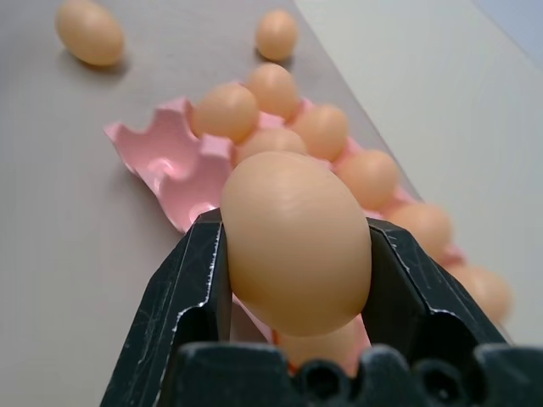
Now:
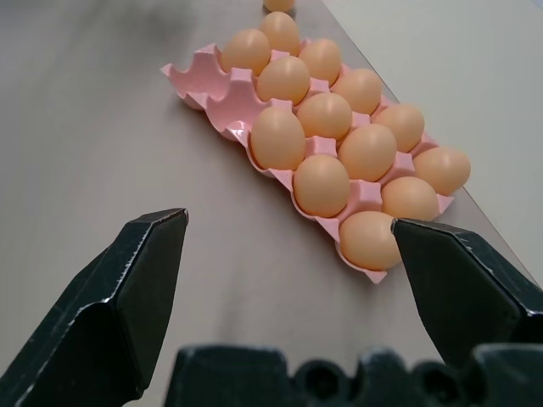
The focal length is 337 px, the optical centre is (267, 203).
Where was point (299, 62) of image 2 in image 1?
[296, 138]
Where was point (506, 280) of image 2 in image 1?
on the gripper
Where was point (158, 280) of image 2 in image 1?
on the gripper
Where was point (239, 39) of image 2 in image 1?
[218, 97]
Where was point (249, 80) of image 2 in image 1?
[225, 154]
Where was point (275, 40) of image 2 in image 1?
[265, 98]
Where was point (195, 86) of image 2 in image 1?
[153, 152]
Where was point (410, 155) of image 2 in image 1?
hidden
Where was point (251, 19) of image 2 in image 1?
[240, 64]
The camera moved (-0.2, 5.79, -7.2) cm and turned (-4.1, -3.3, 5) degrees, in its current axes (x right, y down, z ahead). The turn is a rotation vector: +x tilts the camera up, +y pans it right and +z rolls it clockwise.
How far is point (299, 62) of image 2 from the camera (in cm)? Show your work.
In image 1: (296, 138)
Lens distortion: small
Without the rotation = (296, 138) rotated by (4.1, 3.3, -5) degrees = (309, 109)
Parallax in y = 109 − 62 = 47 px
Pixels from centre = 109 − 203 = -94 px
Depth = (focal length × move down − pixels from centre × move ahead) ÷ parallax = (337 × 5.79 − (-94) × (-7.2)) ÷ 47 = (1951.23 − 676.8) ÷ 47 = 1274.43 ÷ 47 = 27.1 cm
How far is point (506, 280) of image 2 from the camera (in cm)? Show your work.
In image 1: it moves with the camera, so can't triangulate
Depth ≈ 6.2 cm
